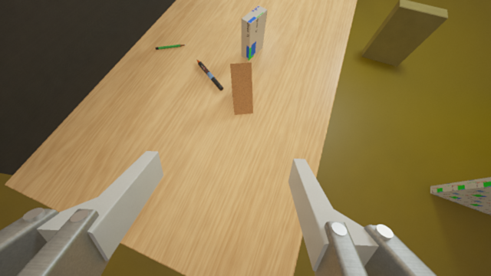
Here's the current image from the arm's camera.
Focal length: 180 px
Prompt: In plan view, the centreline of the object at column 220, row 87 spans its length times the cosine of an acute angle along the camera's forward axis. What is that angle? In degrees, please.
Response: 39

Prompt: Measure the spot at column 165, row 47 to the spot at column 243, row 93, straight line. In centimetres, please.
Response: 29.8

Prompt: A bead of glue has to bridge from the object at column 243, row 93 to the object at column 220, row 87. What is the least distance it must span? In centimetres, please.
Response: 2.3

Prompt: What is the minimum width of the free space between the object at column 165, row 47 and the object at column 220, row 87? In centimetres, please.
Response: 7.0

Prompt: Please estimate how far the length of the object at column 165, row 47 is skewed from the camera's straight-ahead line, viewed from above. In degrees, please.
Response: 76

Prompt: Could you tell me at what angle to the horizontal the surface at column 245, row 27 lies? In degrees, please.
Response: 90

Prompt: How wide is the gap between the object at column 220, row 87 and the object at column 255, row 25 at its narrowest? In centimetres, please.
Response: 10.7

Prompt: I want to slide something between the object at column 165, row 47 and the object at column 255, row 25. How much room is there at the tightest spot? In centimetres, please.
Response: 16.7

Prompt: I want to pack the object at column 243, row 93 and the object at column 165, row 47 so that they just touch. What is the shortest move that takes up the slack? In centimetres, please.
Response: 21.6

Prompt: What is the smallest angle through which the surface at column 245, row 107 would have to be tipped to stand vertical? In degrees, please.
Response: 38

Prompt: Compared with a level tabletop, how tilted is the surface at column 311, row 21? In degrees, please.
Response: 0

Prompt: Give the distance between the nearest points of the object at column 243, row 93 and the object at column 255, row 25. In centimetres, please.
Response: 10.4

